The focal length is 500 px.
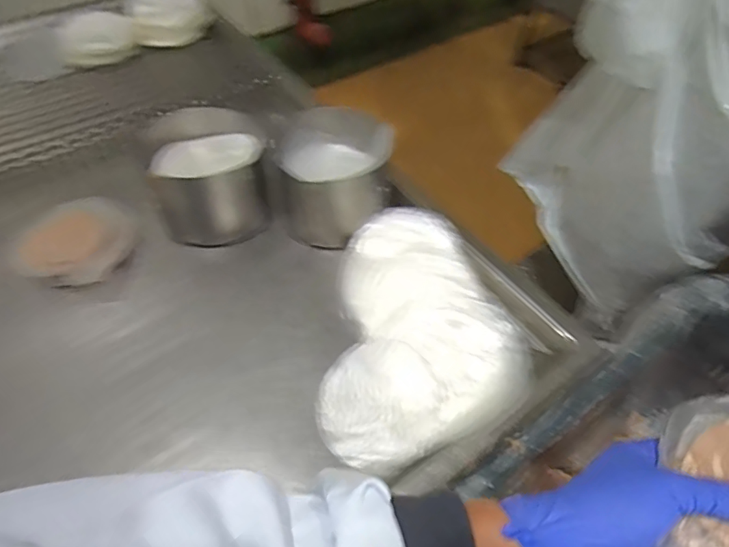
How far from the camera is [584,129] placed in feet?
3.070

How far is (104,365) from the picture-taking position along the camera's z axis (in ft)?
1.743

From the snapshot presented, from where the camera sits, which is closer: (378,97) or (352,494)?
(352,494)

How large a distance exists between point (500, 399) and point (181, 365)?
13.10 inches

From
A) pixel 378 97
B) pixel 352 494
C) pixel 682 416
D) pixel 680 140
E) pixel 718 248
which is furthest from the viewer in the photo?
pixel 378 97

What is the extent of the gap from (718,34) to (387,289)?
529 mm

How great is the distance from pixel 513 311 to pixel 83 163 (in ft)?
2.058

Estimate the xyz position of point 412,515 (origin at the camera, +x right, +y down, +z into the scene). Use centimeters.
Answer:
(2.8, 14.0, 28.3)

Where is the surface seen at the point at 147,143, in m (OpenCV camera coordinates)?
(-0.279, -0.167, 0.654)

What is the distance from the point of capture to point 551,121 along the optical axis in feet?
3.221

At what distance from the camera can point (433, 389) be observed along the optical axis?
482mm

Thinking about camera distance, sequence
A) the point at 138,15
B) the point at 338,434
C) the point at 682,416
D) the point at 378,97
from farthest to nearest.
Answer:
the point at 378,97 → the point at 138,15 → the point at 338,434 → the point at 682,416

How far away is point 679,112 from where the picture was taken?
2.257 ft

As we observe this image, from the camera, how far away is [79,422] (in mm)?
506

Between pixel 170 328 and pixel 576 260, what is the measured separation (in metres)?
0.762

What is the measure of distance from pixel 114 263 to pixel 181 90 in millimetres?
552

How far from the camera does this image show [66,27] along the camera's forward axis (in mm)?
937

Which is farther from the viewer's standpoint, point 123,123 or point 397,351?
point 123,123

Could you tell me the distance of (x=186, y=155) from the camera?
2.107 feet

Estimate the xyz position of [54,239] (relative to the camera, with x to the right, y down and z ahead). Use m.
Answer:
(-0.355, -0.039, 0.584)

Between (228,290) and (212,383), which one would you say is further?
(228,290)

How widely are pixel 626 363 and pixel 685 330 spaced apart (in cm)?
8.6

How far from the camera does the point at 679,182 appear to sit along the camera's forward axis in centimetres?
71.2
